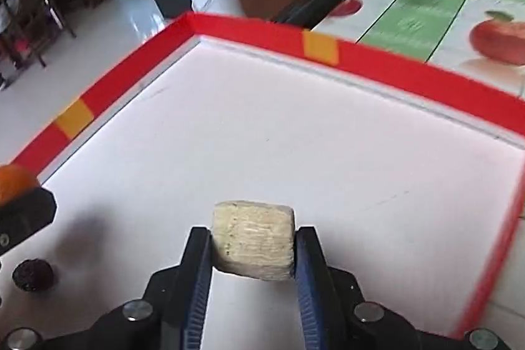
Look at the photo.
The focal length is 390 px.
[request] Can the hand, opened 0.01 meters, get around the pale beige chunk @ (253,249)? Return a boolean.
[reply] False
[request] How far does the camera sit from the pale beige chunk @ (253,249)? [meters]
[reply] Maybe 0.115 meters.
